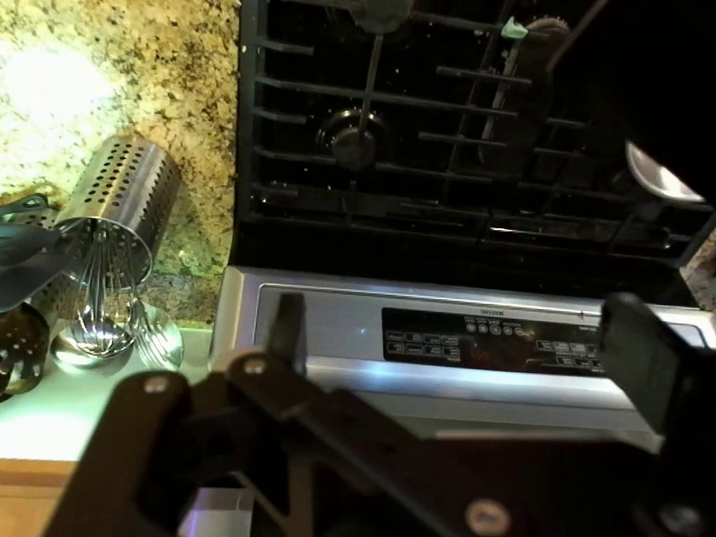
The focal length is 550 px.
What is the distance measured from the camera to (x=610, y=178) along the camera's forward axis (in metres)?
0.807

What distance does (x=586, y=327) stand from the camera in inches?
31.28

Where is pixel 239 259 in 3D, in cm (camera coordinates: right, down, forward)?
(-16.7, -1.3, 76.7)

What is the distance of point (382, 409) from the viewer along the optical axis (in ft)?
2.300

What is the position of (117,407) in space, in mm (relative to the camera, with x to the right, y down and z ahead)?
(-44, 26, 100)

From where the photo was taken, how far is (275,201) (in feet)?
2.633

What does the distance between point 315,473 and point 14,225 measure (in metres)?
0.592

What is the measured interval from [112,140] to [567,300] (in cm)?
67.8

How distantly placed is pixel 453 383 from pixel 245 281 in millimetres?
304

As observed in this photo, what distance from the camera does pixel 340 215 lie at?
2.716 feet

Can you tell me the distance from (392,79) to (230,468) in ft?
2.122

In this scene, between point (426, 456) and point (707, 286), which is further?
point (707, 286)

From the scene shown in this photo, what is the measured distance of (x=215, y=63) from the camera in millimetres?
674

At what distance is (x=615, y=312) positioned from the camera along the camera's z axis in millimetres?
154

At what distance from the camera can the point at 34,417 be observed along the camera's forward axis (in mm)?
739

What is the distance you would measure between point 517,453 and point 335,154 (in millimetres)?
688

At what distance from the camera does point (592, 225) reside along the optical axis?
0.868 metres

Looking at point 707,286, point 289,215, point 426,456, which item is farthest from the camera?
point 707,286

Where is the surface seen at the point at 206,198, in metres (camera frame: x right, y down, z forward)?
(-0.224, -0.104, 0.806)

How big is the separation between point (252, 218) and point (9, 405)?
418 mm

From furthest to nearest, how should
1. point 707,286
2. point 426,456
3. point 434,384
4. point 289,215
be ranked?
point 707,286 > point 289,215 > point 434,384 > point 426,456

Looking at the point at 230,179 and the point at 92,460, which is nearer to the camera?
the point at 92,460

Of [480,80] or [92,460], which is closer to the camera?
[92,460]
